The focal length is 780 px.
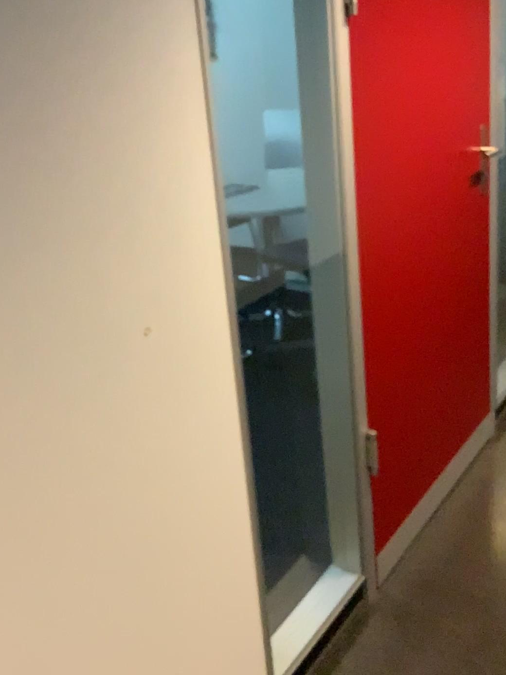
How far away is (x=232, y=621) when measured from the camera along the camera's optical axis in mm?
1638

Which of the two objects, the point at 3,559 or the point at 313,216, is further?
the point at 313,216

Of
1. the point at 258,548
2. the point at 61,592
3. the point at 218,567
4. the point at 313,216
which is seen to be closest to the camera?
the point at 61,592

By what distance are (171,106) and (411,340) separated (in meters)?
1.21

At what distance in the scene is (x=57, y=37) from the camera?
104 centimetres

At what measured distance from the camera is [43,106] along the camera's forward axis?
1039 millimetres

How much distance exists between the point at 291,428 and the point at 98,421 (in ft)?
6.50

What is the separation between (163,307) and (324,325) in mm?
668

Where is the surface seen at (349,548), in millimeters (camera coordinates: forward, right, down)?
(2164, 258, 563)

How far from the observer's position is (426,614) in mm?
2127

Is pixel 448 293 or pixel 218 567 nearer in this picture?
pixel 218 567

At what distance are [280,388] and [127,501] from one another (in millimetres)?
2178

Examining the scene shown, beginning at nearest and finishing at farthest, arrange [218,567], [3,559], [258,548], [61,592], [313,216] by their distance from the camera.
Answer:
1. [3,559]
2. [61,592]
3. [218,567]
4. [313,216]
5. [258,548]

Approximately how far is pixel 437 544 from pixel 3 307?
1733 millimetres

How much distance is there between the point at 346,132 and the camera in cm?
176

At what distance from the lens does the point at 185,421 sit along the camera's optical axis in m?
1.42

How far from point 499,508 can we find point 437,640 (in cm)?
62

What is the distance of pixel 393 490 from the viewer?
7.56ft

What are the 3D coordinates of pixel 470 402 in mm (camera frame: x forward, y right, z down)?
(2802, 758, 225)

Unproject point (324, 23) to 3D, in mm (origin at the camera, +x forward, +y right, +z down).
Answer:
(1648, 154, -675)

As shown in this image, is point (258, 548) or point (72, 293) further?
point (258, 548)

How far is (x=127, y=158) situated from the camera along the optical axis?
1191mm

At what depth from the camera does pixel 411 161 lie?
6.84 ft
